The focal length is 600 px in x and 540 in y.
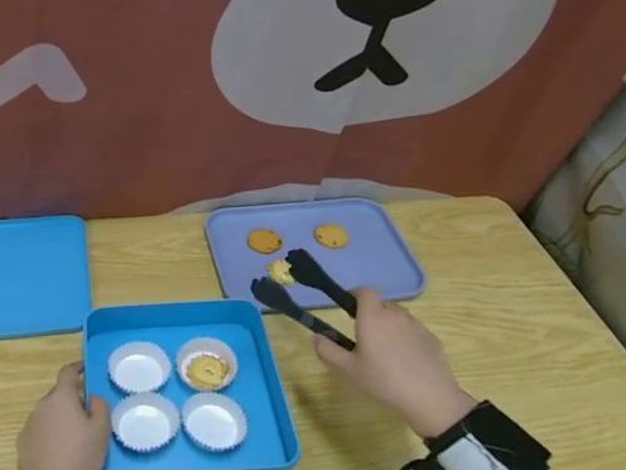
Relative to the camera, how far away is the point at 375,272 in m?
0.776

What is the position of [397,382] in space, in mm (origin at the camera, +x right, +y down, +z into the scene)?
(58, 121, 503)

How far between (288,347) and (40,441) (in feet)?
0.952

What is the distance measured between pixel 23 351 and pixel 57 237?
0.160 meters

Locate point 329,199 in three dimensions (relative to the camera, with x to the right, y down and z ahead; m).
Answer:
(0.021, -0.053, 0.845)

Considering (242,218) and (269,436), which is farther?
(242,218)

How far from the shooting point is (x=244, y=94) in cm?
62.5

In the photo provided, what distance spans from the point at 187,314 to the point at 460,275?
35.0 cm

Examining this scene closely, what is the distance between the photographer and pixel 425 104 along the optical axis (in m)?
0.733

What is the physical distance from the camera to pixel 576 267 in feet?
2.828

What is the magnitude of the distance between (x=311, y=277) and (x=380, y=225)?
24.0 centimetres

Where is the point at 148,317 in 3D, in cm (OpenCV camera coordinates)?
(-17.0, 9.9, 62.6)

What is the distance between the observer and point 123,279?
694mm

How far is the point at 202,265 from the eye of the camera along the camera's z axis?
0.734 meters

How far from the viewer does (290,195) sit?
2.673 feet

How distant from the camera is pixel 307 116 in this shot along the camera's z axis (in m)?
0.690

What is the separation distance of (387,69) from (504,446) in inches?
15.84

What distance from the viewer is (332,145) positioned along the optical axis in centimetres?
75.2

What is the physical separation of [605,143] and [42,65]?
25.94 inches

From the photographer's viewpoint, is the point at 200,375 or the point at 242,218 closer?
the point at 200,375
